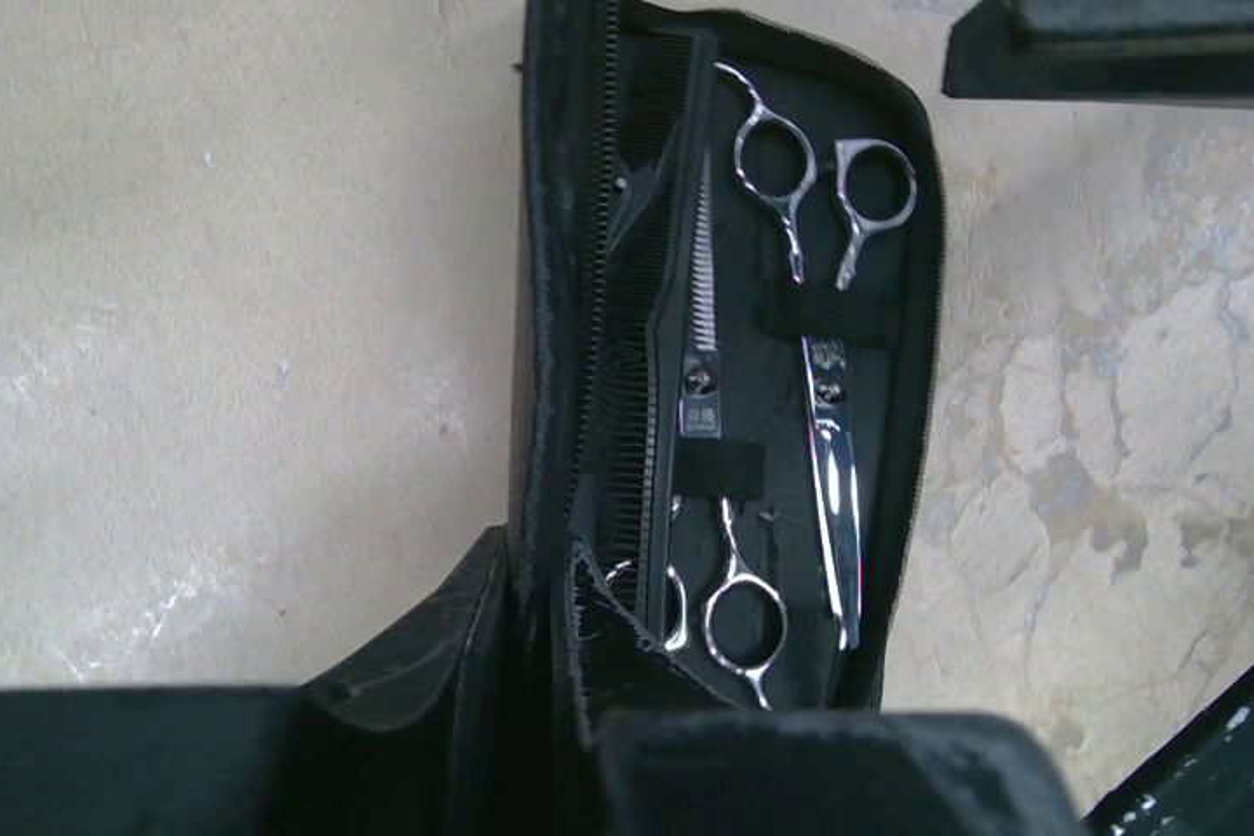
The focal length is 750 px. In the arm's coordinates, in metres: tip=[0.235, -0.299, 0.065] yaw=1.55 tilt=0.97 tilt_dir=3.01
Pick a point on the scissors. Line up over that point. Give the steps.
Scissors: pixel (822, 352)
Spot straight below the gripper: (509, 539)
Error right in the image ≈ 0.090 m
Error up in the image ≈ 0.054 m
Image right, in the arm's axes = (cos(yaw), sin(yaw)) = (cos(1.55), sin(1.55)) = (0.021, 1.000)
Image up, in the arm's axes = (-sin(yaw), cos(yaw)) = (-1.000, 0.021)
Move = error right * image right + error up * image up = 0.090 * (0.021, 1.000) + 0.054 * (-1.000, 0.021) = (-0.052, 0.091) m
Target = tip + move = (0.235, -0.299) + (-0.052, 0.091) = (0.183, -0.208) m
Distance to move = sqrt((-0.052)^2 + 0.091^2) = 0.105 m
Lined up before the move (within 0.02 m)? 0.105 >= 0.02, so no
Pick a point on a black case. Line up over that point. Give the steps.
Black case: pixel (822, 86)
Spot straight below the gripper: (509, 539)
Error right in the image ≈ 0.091 m
Error up in the image ≈ 0.135 m
Image right, in the arm's axes = (cos(yaw), sin(yaw)) = (cos(1.55), sin(1.55)) = (0.021, 1.000)
Image up, in the arm's axes = (-sin(yaw), cos(yaw)) = (-1.000, 0.021)
Move = error right * image right + error up * image up = 0.091 * (0.021, 1.000) + 0.135 * (-1.000, 0.021) = (-0.133, 0.094) m
Target = tip + move = (0.235, -0.299) + (-0.133, 0.094) = (0.102, -0.205) m
Distance to move = sqrt((-0.133)^2 + 0.094^2) = 0.163 m
Lined up before the move (within 0.02 m)? 0.163 >= 0.02, so no
